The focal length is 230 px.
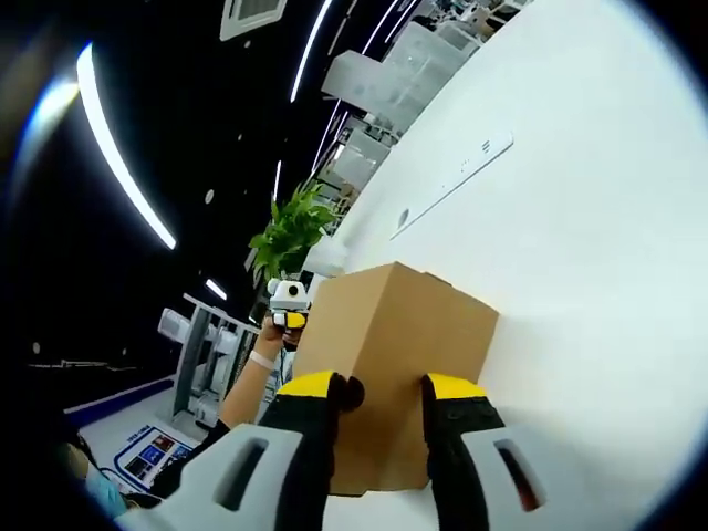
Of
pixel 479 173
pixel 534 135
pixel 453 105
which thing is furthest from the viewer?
pixel 453 105

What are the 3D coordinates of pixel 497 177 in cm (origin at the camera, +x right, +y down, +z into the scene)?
(16.9, -12.3, 25.8)

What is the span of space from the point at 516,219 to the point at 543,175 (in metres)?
0.062

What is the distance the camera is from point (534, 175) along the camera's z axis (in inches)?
7.62

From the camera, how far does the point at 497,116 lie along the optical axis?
0.293 meters

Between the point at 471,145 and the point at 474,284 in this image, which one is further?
the point at 471,145

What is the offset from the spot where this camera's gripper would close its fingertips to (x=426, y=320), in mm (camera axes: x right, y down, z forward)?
(23, -25, 8)

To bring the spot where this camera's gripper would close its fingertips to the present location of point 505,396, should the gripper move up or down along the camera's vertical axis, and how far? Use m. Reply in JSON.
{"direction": "down", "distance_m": 0.045}

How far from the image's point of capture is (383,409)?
4.44 inches

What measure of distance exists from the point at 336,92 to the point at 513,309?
5.879m

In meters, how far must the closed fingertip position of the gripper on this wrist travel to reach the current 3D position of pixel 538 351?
0.117

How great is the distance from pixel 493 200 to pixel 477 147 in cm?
15.0

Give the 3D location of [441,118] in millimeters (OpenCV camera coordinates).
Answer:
(219, -457, 571)

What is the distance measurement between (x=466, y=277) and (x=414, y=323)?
152 mm

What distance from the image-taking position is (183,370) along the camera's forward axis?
5.942 feet

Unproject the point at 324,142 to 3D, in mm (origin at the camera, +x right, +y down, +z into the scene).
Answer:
(-1068, -3066, 4904)

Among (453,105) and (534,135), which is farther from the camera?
(453,105)

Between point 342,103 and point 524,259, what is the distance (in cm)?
575.8

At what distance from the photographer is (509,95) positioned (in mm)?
268

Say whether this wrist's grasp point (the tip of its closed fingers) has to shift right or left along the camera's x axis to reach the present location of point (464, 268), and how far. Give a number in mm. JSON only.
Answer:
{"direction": "right", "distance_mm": 103}

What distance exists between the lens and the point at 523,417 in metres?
0.117

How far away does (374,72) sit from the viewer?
3.587 metres

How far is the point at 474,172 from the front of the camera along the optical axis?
0.319 m

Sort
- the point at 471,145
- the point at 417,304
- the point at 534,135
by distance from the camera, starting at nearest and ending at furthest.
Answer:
the point at 417,304
the point at 534,135
the point at 471,145

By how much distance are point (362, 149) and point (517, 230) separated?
178.4 centimetres

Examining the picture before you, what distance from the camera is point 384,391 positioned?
11.5 centimetres

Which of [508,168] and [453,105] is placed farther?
[453,105]
